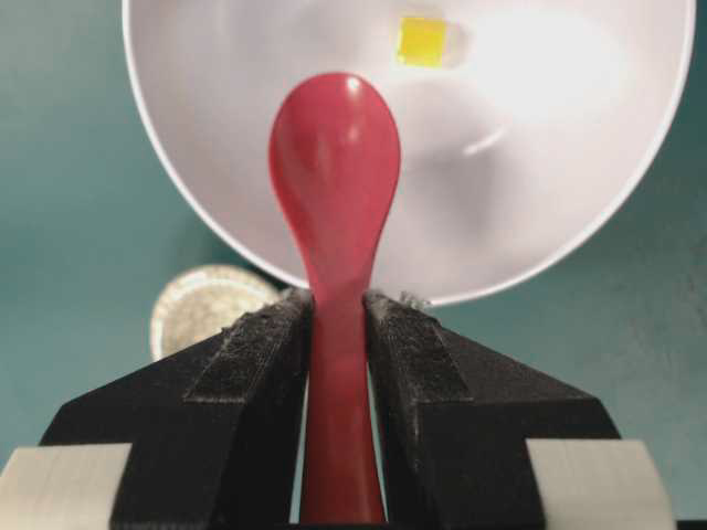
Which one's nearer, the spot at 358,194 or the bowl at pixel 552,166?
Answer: spot at 358,194
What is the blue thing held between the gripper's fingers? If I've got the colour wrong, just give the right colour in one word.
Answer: Red
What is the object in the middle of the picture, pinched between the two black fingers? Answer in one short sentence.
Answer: It is a spoon.
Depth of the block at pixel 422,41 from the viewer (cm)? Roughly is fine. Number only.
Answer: 22
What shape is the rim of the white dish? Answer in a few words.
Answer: Round and curved
